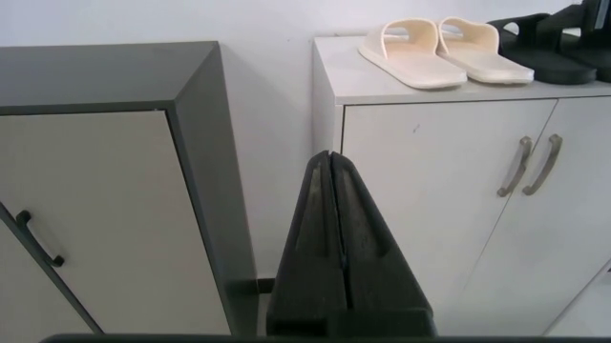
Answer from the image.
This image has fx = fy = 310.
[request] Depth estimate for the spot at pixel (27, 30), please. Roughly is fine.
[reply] 51cm
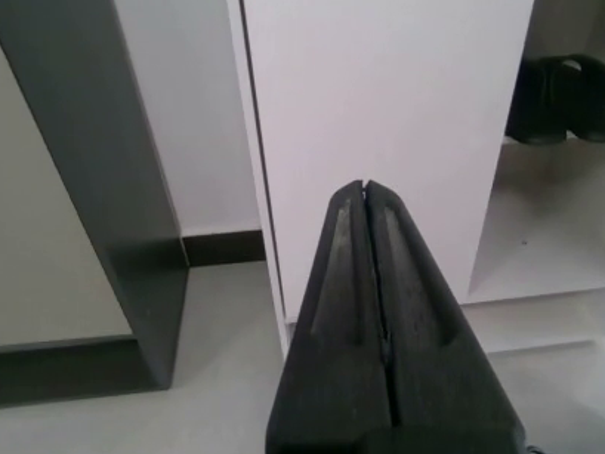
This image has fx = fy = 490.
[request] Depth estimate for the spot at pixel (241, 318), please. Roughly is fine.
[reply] 75cm
